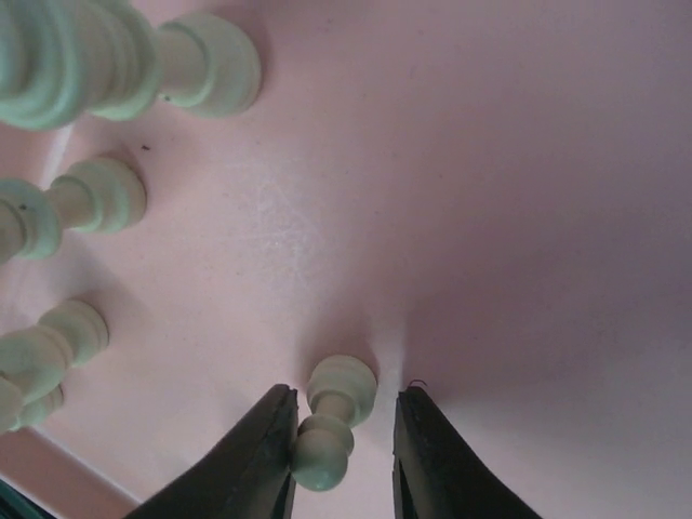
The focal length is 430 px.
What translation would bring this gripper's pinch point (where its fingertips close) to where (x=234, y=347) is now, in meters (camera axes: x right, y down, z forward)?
(-0.029, -0.012, 0.008)

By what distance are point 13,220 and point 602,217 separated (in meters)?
0.099

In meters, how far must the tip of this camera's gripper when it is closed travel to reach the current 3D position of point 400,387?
0.012

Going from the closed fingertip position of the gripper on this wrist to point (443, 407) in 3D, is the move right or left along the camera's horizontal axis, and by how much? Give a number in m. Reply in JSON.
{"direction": "right", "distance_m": 0.021}

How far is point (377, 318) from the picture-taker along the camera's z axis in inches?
3.60

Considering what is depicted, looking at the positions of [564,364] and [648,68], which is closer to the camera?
[648,68]

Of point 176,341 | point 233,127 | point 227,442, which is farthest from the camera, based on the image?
point 176,341

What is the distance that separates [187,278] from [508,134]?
7.5cm

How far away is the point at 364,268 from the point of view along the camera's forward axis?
8.8 centimetres

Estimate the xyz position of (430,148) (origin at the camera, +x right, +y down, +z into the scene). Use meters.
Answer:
(0.015, -0.020, 0.077)

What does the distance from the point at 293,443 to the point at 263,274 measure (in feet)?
0.117

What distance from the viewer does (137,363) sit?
11.3 centimetres

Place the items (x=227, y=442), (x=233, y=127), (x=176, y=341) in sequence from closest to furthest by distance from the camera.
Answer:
(x=227, y=442) < (x=233, y=127) < (x=176, y=341)

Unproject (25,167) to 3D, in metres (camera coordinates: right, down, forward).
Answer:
(-0.072, -0.021, 0.094)

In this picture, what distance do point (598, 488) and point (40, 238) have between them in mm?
124

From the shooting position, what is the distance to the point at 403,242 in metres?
0.084

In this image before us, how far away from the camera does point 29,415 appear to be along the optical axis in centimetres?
11.7

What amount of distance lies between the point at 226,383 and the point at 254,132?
0.063 m

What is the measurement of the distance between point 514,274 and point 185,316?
0.249 ft

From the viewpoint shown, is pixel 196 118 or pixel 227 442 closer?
pixel 227 442

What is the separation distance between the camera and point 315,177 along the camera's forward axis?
8.4 cm

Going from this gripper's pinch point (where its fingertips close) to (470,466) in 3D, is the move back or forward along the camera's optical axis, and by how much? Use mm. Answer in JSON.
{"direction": "back", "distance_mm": 37}

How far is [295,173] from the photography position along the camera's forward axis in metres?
0.084

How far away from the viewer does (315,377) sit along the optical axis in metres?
0.094

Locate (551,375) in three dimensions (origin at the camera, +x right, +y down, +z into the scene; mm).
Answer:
(42, 24, 87)

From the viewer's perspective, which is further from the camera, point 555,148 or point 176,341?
point 176,341

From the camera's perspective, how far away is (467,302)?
85 millimetres
